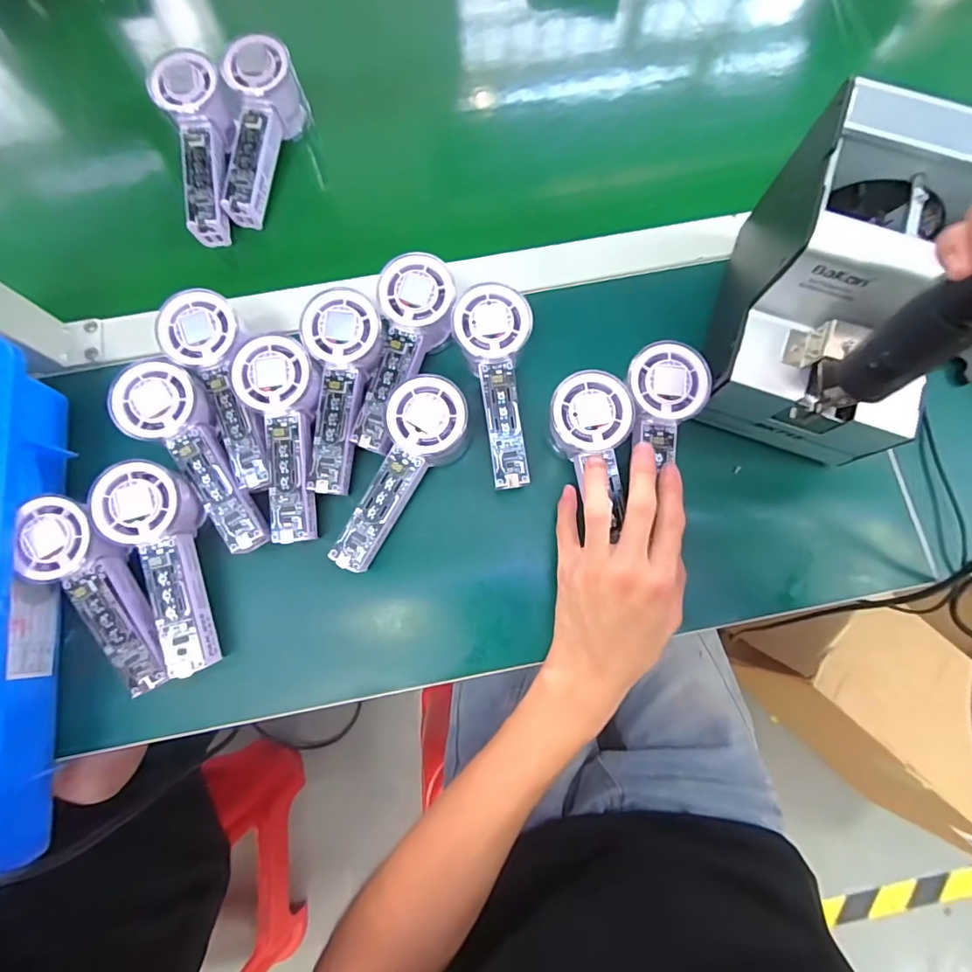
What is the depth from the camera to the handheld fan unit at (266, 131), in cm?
44.2
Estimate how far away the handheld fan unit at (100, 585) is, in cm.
34.4
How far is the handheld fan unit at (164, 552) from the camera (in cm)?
35.1
